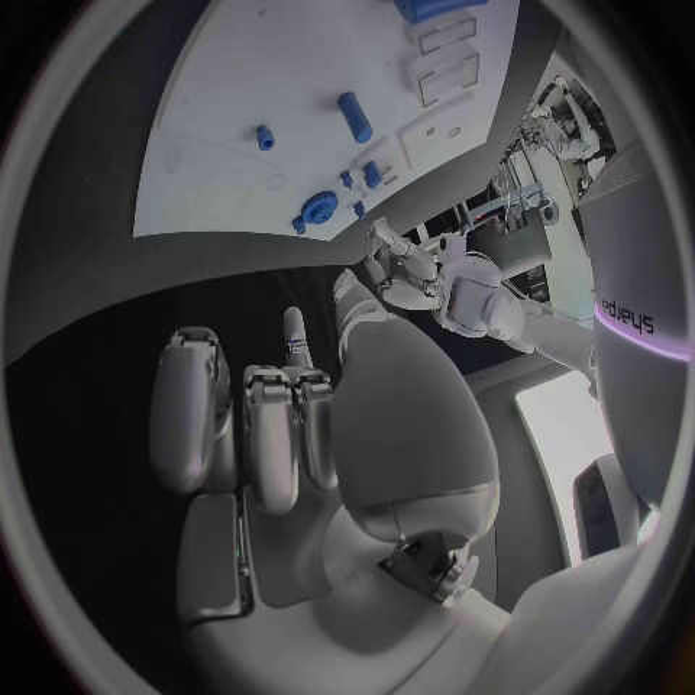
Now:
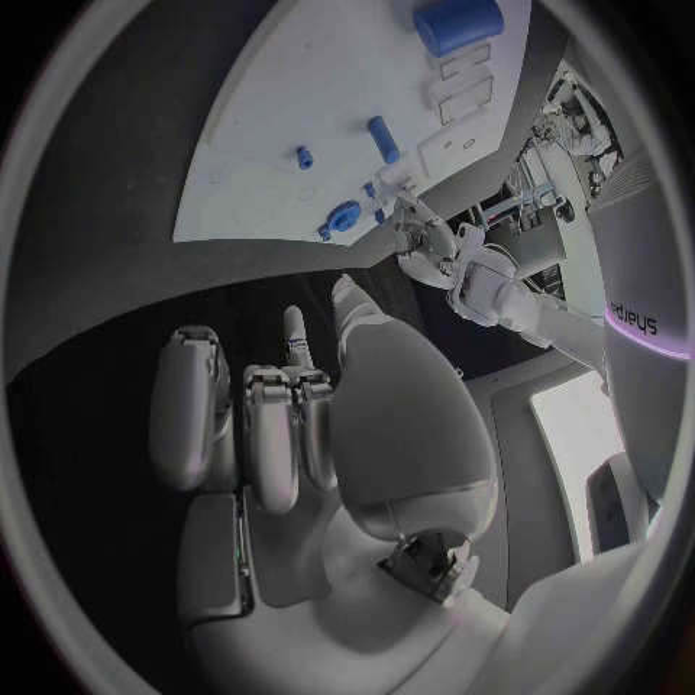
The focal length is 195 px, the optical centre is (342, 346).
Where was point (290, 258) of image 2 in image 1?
[264, 253]
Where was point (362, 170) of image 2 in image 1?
[336, 156]
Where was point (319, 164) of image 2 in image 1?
[284, 146]
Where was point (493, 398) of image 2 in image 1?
[477, 397]
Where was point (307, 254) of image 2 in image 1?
[283, 249]
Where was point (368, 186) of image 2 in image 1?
[344, 174]
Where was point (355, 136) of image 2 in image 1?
[324, 115]
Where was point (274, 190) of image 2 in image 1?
[238, 177]
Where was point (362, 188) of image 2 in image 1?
[338, 177]
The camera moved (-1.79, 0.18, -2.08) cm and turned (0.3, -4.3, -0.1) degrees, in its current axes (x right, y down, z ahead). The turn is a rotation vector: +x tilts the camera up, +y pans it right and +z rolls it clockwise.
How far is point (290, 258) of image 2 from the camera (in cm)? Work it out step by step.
Match in image 1: (264, 253)
Lens distortion: too large to triangulate
Depth by eye ~ 37.6 cm
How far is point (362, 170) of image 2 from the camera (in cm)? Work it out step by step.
Match in image 1: (336, 156)
Lens distortion: too large to triangulate
Depth by eye ~ 21.2 cm
